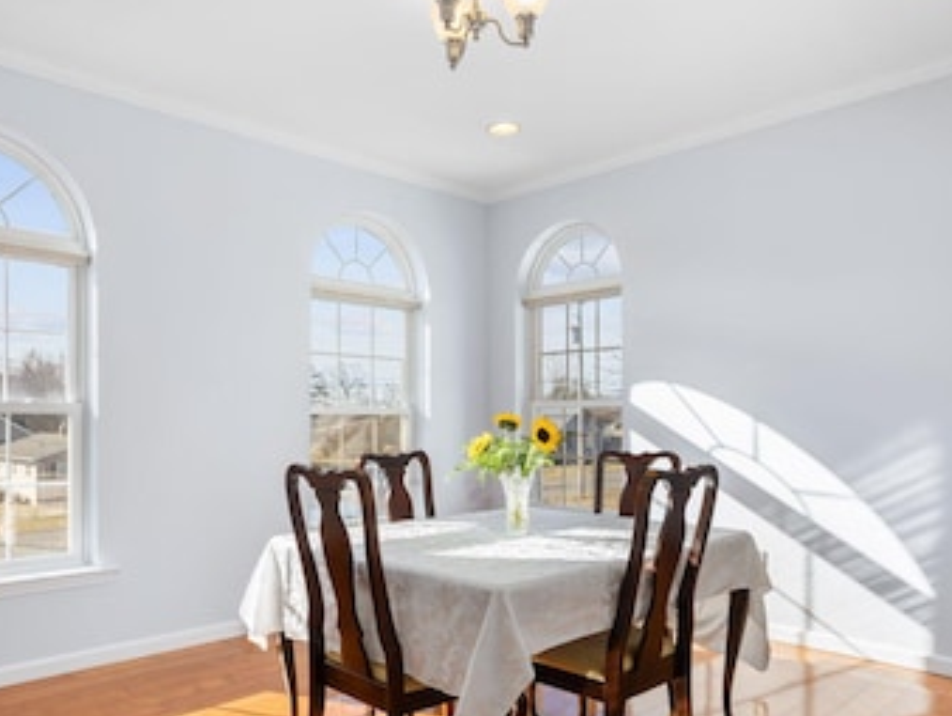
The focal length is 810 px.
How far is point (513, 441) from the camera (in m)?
2.875
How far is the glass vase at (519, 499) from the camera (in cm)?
294.1
